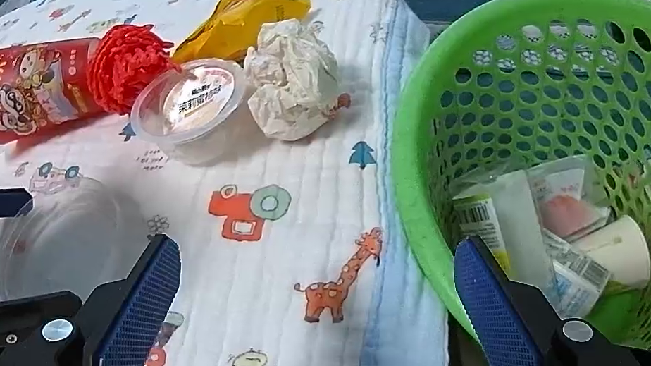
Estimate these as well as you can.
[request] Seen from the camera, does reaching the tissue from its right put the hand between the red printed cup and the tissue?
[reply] no
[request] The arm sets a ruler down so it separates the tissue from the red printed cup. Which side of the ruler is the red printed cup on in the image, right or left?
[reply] left
